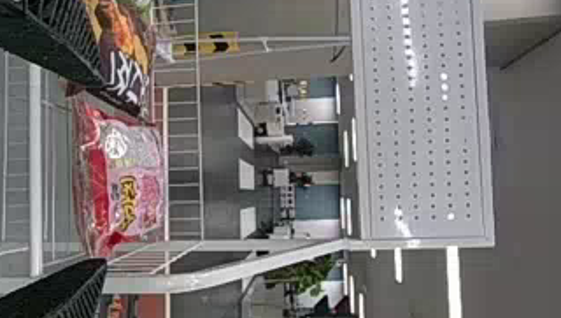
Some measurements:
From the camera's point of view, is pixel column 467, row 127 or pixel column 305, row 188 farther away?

The farther one is pixel column 305, row 188.

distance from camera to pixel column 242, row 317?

I'd say 6.46 m.

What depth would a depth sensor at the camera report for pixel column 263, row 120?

Roughly 9.28 m from the viewpoint.

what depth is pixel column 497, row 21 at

Its depth is about 2.25 m.

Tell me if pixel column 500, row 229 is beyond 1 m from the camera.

Yep.

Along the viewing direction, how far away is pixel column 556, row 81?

2.39 m from the camera.

